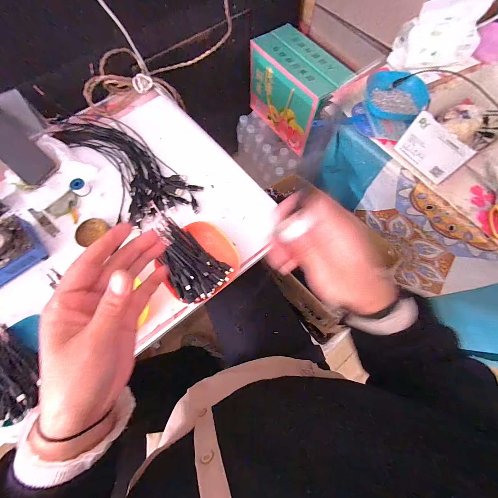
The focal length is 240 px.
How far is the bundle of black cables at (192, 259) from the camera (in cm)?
44.0
